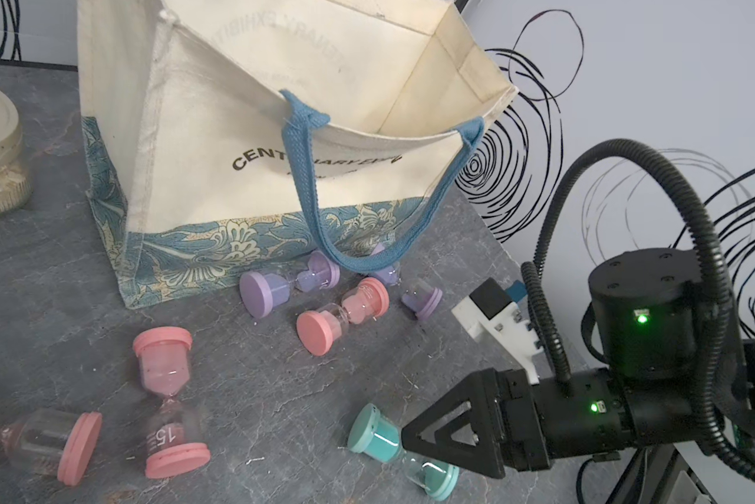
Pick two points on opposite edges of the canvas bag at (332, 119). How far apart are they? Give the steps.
True size ≈ 36.5 cm
Edges: (83, 129), (500, 113)
Size in pixels = √((500 - 83)² + (129 - 113)²) = 417 px
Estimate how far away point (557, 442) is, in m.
0.28
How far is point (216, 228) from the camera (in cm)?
32.8
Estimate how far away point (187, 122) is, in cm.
23.9
